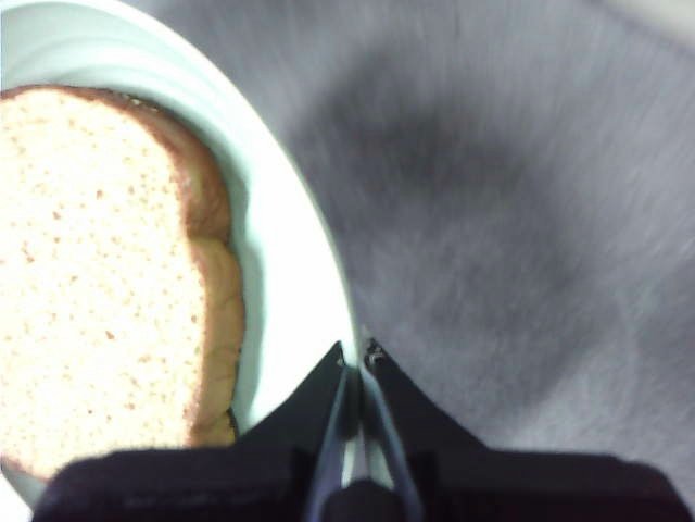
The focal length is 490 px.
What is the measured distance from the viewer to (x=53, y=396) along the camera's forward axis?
0.577ft

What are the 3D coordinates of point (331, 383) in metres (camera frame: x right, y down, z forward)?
(-0.005, 0.026, 0.104)

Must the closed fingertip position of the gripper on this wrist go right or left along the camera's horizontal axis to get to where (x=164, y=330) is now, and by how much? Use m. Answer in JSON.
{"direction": "left", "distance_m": 0.061}

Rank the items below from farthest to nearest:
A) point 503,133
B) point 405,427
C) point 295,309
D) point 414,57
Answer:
point 414,57 > point 503,133 > point 295,309 > point 405,427

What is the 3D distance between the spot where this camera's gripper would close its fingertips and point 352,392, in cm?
1.9

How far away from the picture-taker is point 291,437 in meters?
0.083

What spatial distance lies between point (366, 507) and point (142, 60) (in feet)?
0.471

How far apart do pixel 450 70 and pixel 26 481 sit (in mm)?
268

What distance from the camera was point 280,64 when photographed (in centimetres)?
30.2

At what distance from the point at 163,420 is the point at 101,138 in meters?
0.092

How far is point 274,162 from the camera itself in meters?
0.111

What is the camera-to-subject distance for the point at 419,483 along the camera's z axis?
2.68 inches

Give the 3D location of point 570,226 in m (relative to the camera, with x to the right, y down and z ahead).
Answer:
(0.096, -0.015, 0.219)

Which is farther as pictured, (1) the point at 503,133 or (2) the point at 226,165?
(1) the point at 503,133

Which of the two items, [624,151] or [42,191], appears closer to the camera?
[42,191]

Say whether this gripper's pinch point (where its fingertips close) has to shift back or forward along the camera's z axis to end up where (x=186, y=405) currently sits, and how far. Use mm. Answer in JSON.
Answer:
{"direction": "forward", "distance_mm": 25}

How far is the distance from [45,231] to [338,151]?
0.156m

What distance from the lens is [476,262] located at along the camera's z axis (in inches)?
9.26

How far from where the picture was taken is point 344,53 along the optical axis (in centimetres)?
28.5

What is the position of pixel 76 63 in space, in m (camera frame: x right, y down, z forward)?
(-0.091, -0.064, 0.160)

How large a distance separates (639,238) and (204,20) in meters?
0.295

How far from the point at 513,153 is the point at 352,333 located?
0.524 feet

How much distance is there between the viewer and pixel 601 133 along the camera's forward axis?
222mm

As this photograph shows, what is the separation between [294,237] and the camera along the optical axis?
0.150 m

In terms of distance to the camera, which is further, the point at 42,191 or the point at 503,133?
the point at 503,133

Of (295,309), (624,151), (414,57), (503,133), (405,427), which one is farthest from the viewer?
(414,57)

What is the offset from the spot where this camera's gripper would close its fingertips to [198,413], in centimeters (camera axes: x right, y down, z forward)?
(-5.1, 2.4, 2.5)
